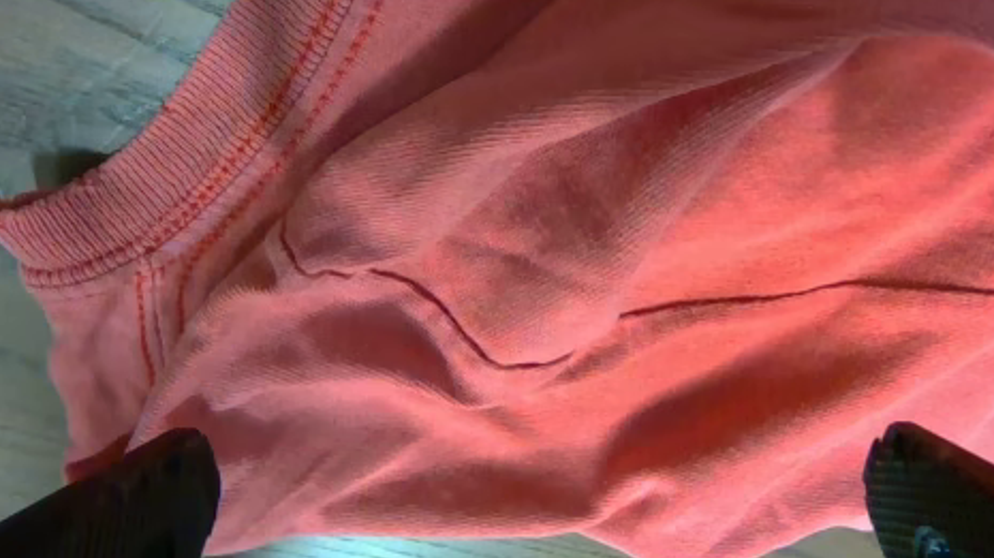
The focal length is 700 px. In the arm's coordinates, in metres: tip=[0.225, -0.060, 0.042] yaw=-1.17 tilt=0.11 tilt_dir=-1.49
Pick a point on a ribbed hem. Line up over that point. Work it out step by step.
Ribbed hem: pixel (75, 229)
Where the gripper would land: (512, 272)
Error right in the picture ~ -0.082 m
Error up in the picture ~ 0.011 m
Picture right, in the arm's axes = (cos(yaw), sin(yaw)) = (cos(-1.17), sin(-1.17)) = (0.390, -0.921)
Picture up, in the arm's axes = (-sin(yaw), cos(yaw)) = (0.921, 0.390)
Move = error right * picture right + error up * picture up = -0.082 * (0.390, -0.921) + 0.011 * (0.921, 0.390) = (-0.022, 0.080) m
Goal = tip + move = (0.225, -0.060) + (-0.022, 0.080) = (0.203, 0.020) m
Length of the move = sqrt((-0.022)**2 + 0.080**2) = 0.083 m
Lined up already (within 0.02 m)? 0.083 >= 0.02, so no
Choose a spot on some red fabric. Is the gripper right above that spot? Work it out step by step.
Red fabric: pixel (655, 174)
Where the gripper would land: (512, 272)
Error right in the picture ~ 0.026 m
Error up in the picture ~ 0.022 m
Picture right, in the arm's axes = (cos(yaw), sin(yaw)) = (cos(-1.17), sin(-1.17)) = (0.390, -0.921)
Picture up, in the arm's axes = (-sin(yaw), cos(yaw)) = (0.921, 0.390)
Move = error right * picture right + error up * picture up = 0.026 * (0.390, -0.921) + 0.022 * (0.921, 0.390) = (0.030, -0.015) m
Goal = tip + move = (0.225, -0.060) + (0.030, -0.015) = (0.255, -0.075) m
Length of the move = sqrt(0.030**2 + (-0.015)**2) = 0.034 m
Lined up (within 0.02 m)? 0.034 >= 0.02, so no
